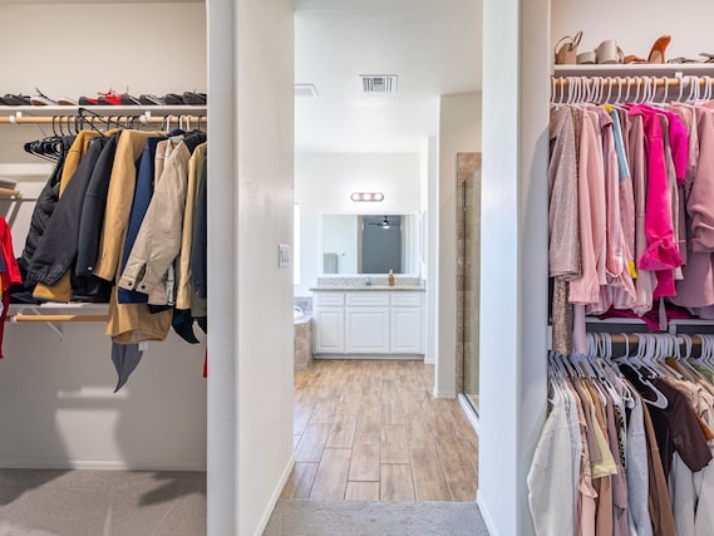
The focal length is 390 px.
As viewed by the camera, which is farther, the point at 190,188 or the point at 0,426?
the point at 0,426

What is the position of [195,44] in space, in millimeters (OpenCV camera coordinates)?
(-919, -1274, 2257)

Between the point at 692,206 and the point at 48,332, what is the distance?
123 inches

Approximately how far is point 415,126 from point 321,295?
7.31 feet

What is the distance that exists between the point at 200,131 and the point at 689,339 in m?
2.23

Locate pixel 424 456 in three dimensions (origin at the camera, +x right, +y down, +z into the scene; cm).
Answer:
(43, 117, 240)

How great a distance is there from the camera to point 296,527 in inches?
69.6

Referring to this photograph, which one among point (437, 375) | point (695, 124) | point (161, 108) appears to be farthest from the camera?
point (437, 375)

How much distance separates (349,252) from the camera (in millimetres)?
5201

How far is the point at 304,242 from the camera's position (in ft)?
17.1

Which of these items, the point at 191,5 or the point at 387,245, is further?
the point at 387,245

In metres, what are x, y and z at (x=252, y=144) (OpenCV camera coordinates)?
(-0.42, -0.50, 1.59)

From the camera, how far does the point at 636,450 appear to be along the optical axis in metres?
1.22

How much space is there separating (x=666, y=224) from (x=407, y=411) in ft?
7.95

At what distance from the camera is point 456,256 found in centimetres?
346

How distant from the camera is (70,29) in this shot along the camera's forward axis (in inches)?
89.4

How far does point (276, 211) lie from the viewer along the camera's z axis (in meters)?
1.94

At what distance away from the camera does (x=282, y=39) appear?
208 centimetres

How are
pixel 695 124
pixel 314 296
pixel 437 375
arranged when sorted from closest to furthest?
pixel 695 124 → pixel 437 375 → pixel 314 296

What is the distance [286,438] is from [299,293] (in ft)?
10.2

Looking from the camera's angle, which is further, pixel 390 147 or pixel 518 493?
pixel 390 147

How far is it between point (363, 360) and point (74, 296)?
3471 millimetres

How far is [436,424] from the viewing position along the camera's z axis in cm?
288
